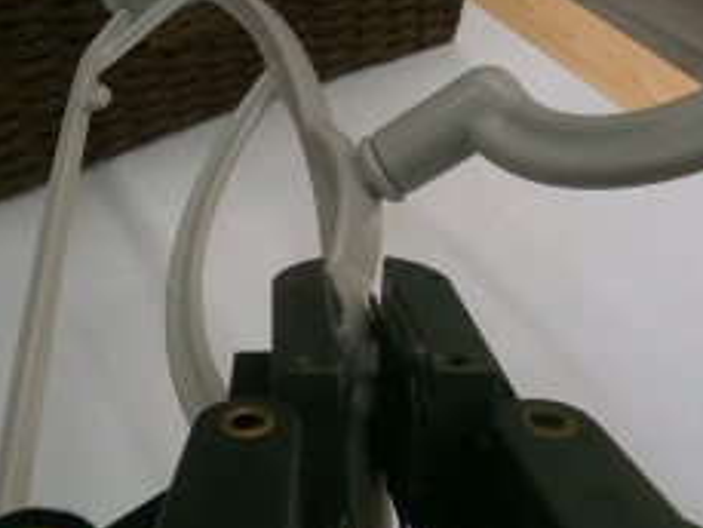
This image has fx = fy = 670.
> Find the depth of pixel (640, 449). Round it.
31 centimetres.
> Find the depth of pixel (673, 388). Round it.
33 centimetres.
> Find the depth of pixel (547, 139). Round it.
9 centimetres.
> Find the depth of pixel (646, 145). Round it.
9 centimetres.
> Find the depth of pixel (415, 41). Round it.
47 centimetres.
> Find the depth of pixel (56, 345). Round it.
31 centimetres.
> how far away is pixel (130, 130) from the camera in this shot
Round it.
38 centimetres.
